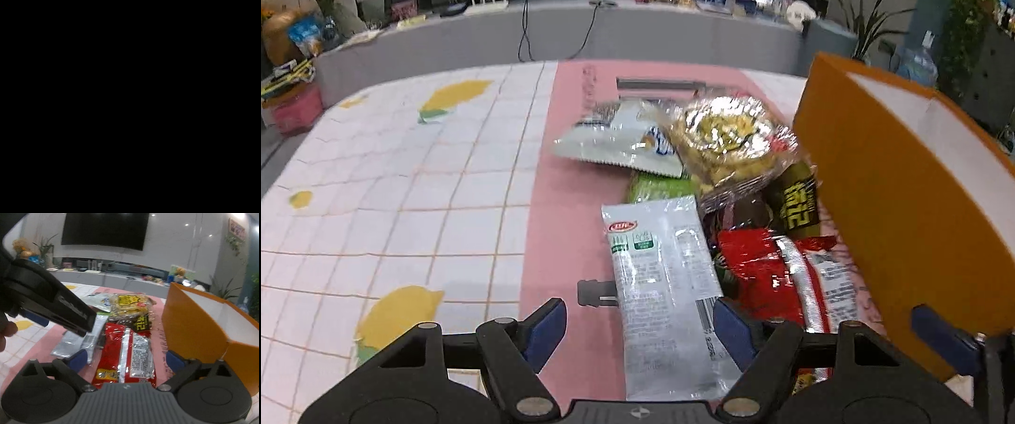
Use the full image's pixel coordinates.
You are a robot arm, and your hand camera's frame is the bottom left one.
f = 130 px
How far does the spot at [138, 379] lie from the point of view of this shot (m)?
Somewhere near 0.158 meters.

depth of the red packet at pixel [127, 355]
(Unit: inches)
The camera is 7.1 inches from the red packet at pixel [127, 355].

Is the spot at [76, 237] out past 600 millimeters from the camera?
yes

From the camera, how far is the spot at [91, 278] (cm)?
About 157.3 centimeters from the camera.

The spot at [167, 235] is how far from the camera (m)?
Roughly 1.494 meters.

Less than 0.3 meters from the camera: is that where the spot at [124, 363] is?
yes

